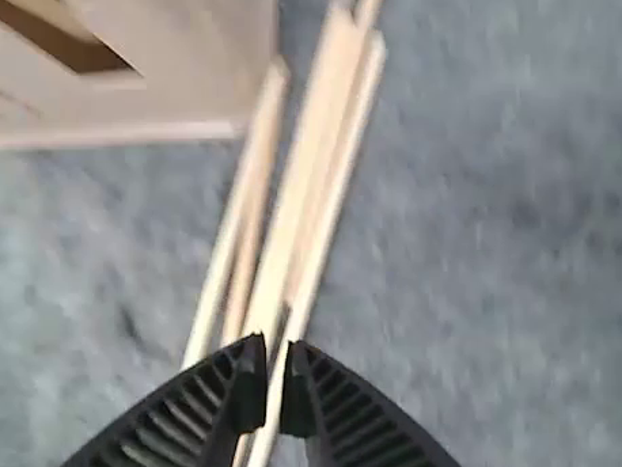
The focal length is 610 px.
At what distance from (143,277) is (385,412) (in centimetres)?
16.7

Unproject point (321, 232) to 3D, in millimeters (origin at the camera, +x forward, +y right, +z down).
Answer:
(233, 4, 0)

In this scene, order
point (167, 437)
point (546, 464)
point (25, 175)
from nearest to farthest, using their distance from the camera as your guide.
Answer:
point (167, 437)
point (546, 464)
point (25, 175)

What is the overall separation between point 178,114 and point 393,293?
0.362 feet

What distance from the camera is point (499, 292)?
0.724 feet

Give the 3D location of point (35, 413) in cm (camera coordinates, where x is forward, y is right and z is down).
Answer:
(25.0, -11.2, 7.4)

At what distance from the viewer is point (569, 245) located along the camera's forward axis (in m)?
0.218

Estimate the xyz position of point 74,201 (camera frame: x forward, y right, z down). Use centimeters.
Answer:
(26.1, -10.0, -1.3)

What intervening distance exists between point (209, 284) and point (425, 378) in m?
0.089

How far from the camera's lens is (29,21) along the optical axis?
176 mm

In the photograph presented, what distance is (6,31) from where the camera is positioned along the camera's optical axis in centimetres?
17.2

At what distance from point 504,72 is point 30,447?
0.238 m

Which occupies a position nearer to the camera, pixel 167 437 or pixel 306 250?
pixel 167 437

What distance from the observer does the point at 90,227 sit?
0.257m

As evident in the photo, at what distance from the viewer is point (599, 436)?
0.206 metres

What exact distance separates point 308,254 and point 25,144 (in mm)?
138

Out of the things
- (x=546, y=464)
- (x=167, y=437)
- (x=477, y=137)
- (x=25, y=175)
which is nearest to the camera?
(x=167, y=437)

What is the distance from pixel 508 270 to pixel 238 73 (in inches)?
4.77

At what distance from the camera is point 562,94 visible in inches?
8.86

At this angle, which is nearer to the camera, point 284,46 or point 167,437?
point 167,437

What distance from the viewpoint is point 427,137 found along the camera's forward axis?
9.20 inches

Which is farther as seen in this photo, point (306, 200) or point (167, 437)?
point (306, 200)

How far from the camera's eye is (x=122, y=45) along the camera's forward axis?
18.4 cm
